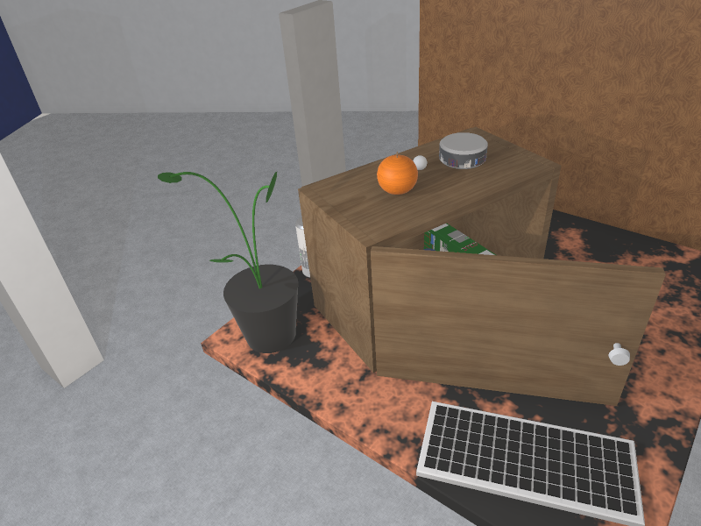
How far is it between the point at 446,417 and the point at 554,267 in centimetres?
29.4

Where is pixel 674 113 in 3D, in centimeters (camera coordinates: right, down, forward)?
(63.9, -29.5, 105.7)

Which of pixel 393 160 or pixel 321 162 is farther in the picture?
pixel 321 162

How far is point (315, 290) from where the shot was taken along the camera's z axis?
41.66 inches

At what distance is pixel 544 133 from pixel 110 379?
6.299 feet

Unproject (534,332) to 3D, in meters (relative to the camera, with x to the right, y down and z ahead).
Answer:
(0.275, 0.104, 0.799)

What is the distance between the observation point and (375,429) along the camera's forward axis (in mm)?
853

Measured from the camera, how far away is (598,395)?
85.0 cm

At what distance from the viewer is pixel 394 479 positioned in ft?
5.88

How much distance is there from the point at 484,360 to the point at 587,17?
0.72 m

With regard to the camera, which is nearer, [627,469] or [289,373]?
[627,469]

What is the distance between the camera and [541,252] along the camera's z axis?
1.05m

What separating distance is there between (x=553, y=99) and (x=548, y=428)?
0.73 m

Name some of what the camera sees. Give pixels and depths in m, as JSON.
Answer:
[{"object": "can", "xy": [463, 150], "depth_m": 0.933}, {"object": "keyboard", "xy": [533, 463], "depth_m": 0.774}]

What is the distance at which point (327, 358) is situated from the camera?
0.98 m

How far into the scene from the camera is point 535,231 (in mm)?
1027

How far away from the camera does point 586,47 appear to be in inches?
43.04
